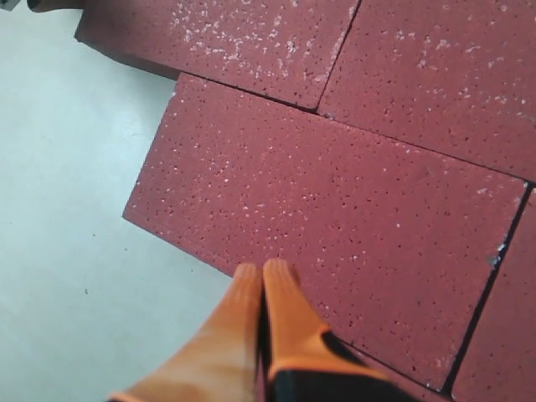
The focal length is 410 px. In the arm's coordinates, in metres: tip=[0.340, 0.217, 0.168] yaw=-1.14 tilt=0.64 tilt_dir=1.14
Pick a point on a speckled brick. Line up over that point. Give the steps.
Speckled brick: pixel (391, 228)
Spot straight below the gripper: (363, 263)
Offset right in the picture ≈ 0.016 m
Offset up in the picture ≈ 0.020 m
Picture right, in the arm's axes = (cos(yaw), sin(yaw)) = (cos(-1.14), sin(-1.14)) = (0.418, -0.909)
Picture up, in the arm's axes = (-sin(yaw), cos(yaw)) = (0.909, 0.418)
Move = offset right × picture right + offset up × picture up = 0.016 × (0.418, -0.909) + 0.020 × (0.909, 0.418) = (0.025, -0.006) m
New position = tip + move = (0.340, 0.217) + (0.025, -0.006) = (0.365, 0.211) m
Distance to move = √(0.025² + (-0.006)²) = 0.026 m
Lined up to begin with (within 0.02 m)? 0.026 ≥ 0.02, so no
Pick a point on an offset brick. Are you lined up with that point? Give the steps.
Offset brick: pixel (274, 48)
Spot straight below the gripper: (363, 263)
Offset right in the picture ≈ -0.062 m
Offset up in the picture ≈ 0.146 m
Picture right, in the arm's axes = (cos(yaw), sin(yaw)) = (cos(-1.14), sin(-1.14)) = (0.418, -0.909)
Picture up, in the arm's axes = (-sin(yaw), cos(yaw)) = (0.909, 0.418)
Move = offset right × picture right + offset up × picture up = -0.062 × (0.418, -0.909) + 0.146 × (0.909, 0.418) = (0.107, 0.117) m
New position = tip + move = (0.340, 0.217) + (0.107, 0.117) = (0.447, 0.334) m
Distance to move = √(0.107² + 0.117²) = 0.159 m
Lined up (within 0.02 m)? 0.159 ≥ 0.02, so no
